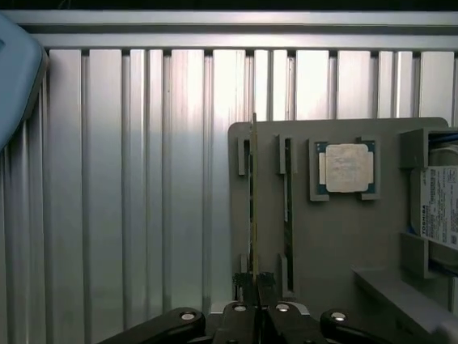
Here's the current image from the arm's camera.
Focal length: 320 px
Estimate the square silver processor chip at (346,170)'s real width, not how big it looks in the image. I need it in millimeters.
48 mm
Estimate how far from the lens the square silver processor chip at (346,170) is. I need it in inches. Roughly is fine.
11 in
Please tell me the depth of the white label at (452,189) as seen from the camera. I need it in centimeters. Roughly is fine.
23 cm
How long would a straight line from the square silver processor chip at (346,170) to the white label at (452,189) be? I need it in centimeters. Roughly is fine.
8 cm
